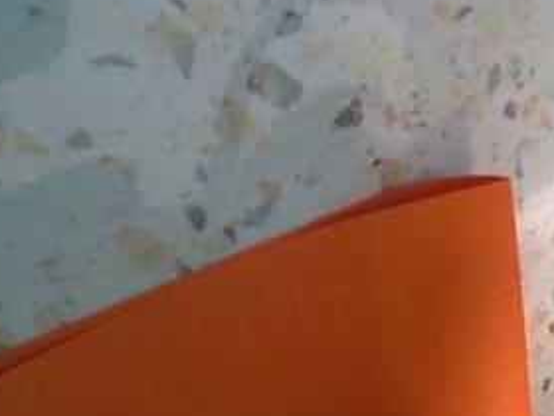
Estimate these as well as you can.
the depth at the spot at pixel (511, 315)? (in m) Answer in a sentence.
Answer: The estimated depth of the spot at pixel (511, 315) from the camera is 0.083 meters.
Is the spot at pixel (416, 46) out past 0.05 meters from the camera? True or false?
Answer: True
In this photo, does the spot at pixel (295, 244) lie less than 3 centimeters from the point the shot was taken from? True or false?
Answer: False
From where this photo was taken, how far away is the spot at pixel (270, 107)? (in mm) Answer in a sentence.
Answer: The camera sees the spot at pixel (270, 107) at a depth of 66 millimeters.
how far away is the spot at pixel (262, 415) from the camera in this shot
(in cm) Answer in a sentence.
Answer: The distance between the lens and the spot at pixel (262, 415) is 7.3 centimeters.
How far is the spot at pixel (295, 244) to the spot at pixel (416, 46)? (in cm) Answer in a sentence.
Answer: distance from the spot at pixel (295, 244) to the spot at pixel (416, 46) is roughly 2.1 centimeters
